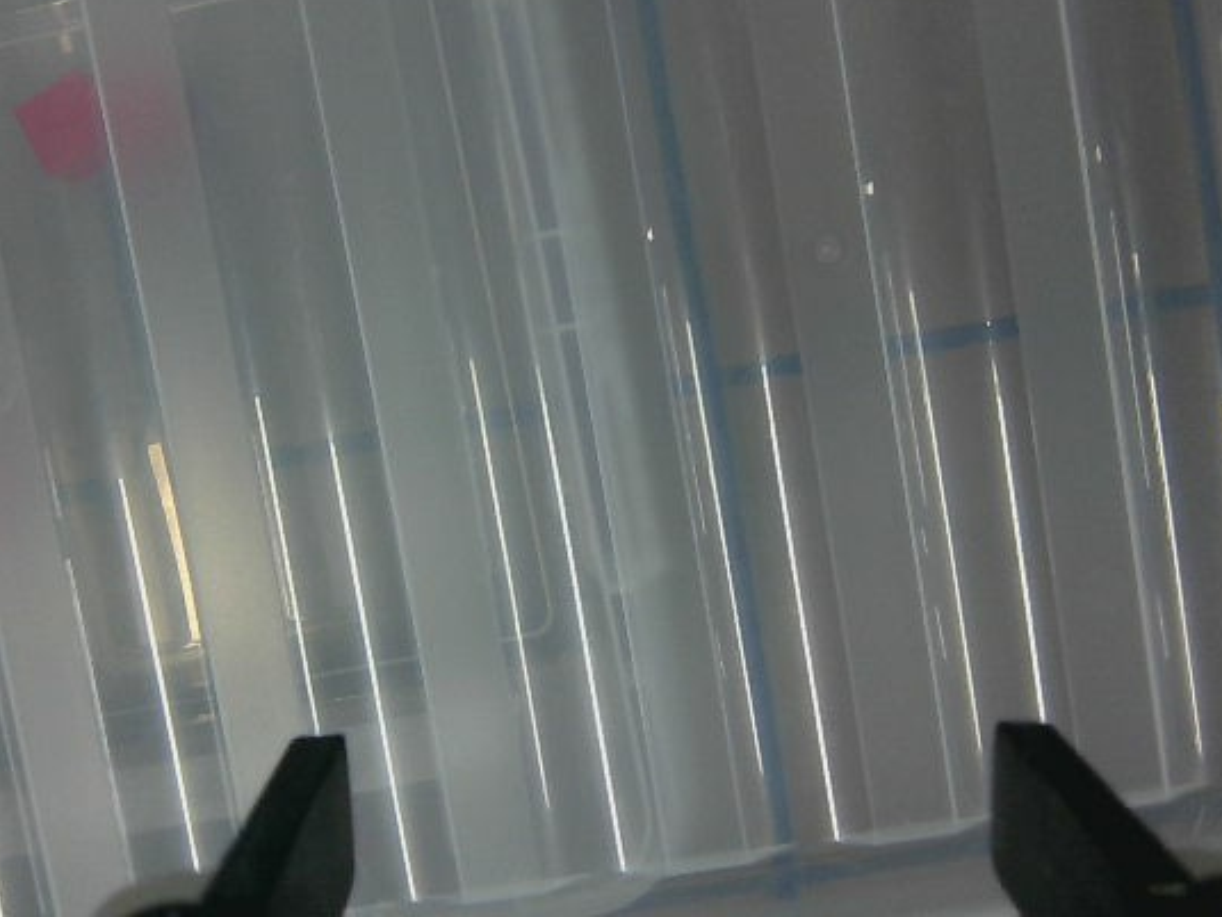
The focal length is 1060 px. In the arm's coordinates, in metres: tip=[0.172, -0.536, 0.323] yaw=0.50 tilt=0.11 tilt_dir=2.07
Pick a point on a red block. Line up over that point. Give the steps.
Red block: at (62, 119)
Spot straight below the gripper: (616, 493)
Error right in the image ≈ -0.242 m
Error up in the image ≈ 0.173 m
Image right, in the arm's axes = (cos(yaw), sin(yaw)) = (cos(0.50), sin(0.50)) = (0.878, 0.479)
Image up, in the arm's axes = (-sin(yaw), cos(yaw)) = (-0.479, 0.878)
Move = error right · image right + error up · image up = -0.242 · (0.878, 0.479) + 0.173 · (-0.479, 0.878) = (-0.295, 0.036) m
New position = tip + move = (0.172, -0.536) + (-0.295, 0.036) = (-0.123, -0.500) m
Distance to move = √((-0.295)² + 0.036²) = 0.297 m
Already lined up (within 0.02 m)? 0.297 ≥ 0.02, so no
